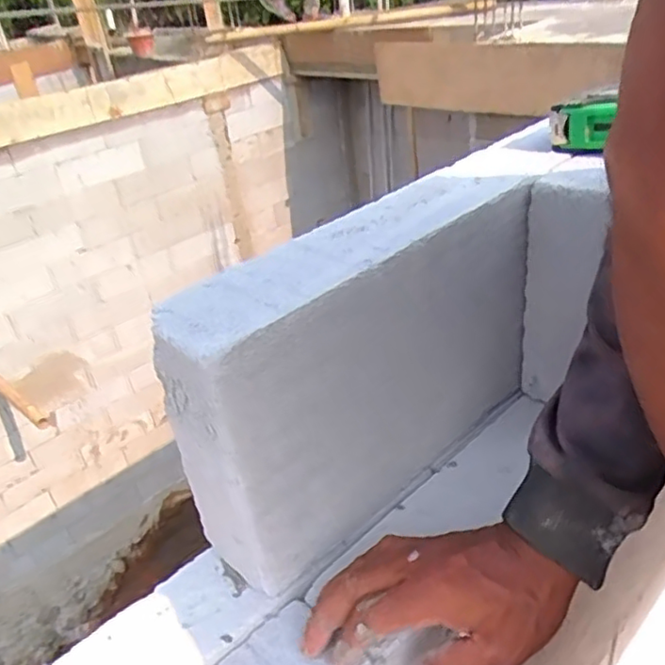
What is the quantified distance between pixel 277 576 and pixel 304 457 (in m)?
0.085

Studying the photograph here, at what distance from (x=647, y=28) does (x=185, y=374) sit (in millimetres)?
256

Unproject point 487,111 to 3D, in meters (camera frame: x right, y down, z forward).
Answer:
(0.672, -0.957, 2.703)

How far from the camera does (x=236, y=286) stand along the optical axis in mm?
373

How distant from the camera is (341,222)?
0.433 m

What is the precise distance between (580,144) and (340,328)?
0.880 feet

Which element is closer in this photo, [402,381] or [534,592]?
[534,592]

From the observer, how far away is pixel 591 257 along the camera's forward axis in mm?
510

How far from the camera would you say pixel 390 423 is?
1.466ft

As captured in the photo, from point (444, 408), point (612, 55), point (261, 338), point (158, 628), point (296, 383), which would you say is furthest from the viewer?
point (612, 55)

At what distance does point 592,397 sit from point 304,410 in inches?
6.64

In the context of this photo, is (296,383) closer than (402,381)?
Yes

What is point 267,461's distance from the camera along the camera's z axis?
36.7cm

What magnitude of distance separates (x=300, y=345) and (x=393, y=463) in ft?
0.514

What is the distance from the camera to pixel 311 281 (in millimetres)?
369

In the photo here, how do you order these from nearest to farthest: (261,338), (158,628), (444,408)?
(261,338) → (158,628) → (444,408)

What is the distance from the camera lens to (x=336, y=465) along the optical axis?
0.419 meters

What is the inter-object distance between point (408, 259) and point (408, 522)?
0.662ft

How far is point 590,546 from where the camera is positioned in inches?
13.89

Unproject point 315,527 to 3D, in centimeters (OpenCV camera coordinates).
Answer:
(-1.2, 13.2, 42.0)

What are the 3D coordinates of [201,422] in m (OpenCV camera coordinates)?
(-0.074, 0.051, 0.352)

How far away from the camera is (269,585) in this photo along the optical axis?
406 mm

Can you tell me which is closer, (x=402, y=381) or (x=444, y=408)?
(x=402, y=381)
